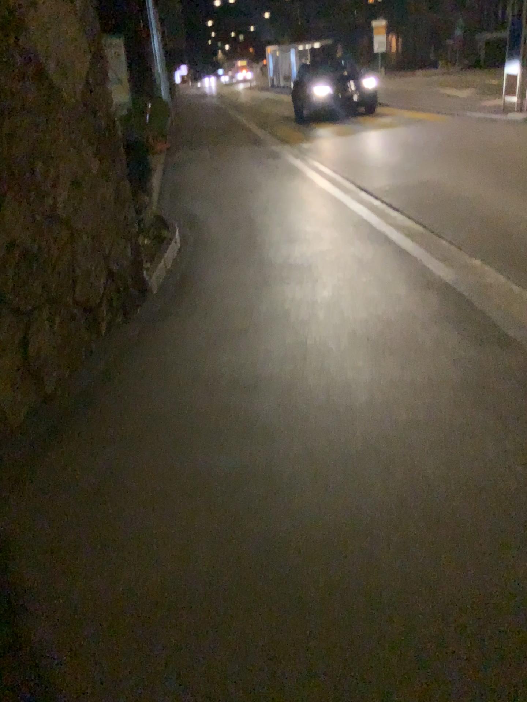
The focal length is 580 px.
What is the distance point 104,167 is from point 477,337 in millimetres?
2416

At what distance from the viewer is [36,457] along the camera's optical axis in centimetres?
242

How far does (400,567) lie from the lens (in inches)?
69.7

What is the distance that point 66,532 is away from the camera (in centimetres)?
200

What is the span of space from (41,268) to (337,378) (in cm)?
155

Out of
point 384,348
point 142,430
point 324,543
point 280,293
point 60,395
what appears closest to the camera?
point 324,543

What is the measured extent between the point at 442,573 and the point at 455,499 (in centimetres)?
36

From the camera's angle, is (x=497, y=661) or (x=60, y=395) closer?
(x=497, y=661)

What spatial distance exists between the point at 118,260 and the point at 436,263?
2.38 meters

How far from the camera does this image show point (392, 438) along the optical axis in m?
2.38

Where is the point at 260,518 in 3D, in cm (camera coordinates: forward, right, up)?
(200, -1, -60)

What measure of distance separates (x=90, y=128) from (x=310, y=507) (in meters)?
2.54

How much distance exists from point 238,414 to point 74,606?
3.66ft

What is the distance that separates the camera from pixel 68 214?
3098 mm

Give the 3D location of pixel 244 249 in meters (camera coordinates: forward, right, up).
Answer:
(4.98, -0.15, 0.81)

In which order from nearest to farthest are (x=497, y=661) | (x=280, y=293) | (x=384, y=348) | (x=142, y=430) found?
(x=497, y=661) → (x=142, y=430) → (x=384, y=348) → (x=280, y=293)

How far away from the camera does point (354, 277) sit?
13.8 ft

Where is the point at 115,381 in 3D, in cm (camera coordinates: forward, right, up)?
(300, -76, -20)

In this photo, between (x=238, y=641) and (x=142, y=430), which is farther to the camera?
(x=142, y=430)

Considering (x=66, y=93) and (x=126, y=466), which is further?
(x=66, y=93)

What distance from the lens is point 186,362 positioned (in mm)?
3139

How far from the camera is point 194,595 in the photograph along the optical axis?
1.72 m

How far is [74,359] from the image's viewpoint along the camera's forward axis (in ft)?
10.3
